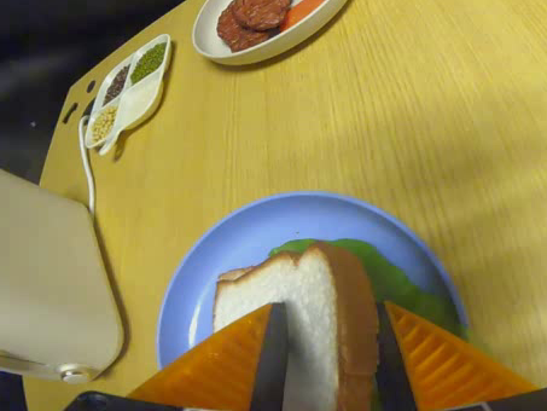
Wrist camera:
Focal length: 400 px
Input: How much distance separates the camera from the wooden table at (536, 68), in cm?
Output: 19.5 cm, roughly.
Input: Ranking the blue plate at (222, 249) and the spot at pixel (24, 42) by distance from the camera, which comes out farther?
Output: The more distant is the spot at pixel (24, 42).
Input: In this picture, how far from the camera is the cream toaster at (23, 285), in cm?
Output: About 25.1 cm from the camera.
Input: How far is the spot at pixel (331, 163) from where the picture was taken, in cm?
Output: The camera is 26.7 cm from the spot at pixel (331, 163).
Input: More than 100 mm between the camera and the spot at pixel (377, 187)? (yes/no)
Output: Yes.
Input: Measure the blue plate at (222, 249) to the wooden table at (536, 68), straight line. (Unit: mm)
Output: My estimate is 247 mm.
